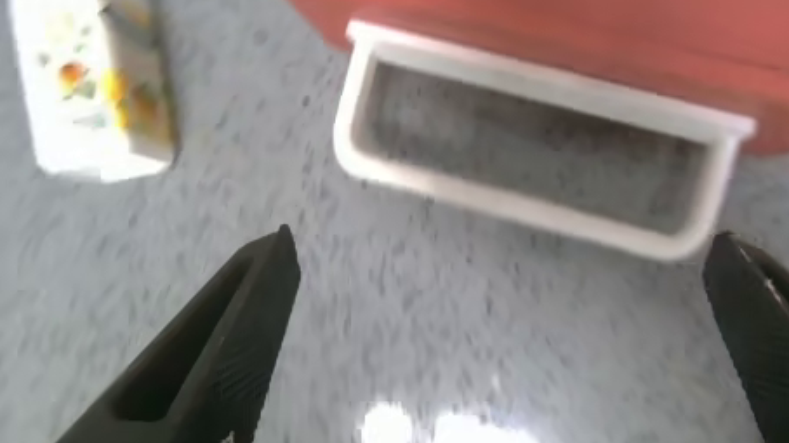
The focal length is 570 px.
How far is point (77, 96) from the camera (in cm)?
23.4
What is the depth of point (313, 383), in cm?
27.1
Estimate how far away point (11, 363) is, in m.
0.286
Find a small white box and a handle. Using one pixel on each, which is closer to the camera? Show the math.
Small white box: at (82, 16), depth ≈ 23.2 cm
Handle: at (711, 127), depth ≈ 20.0 cm
Compare the depths: 20.0 < 23.2
Closer to the camera: handle
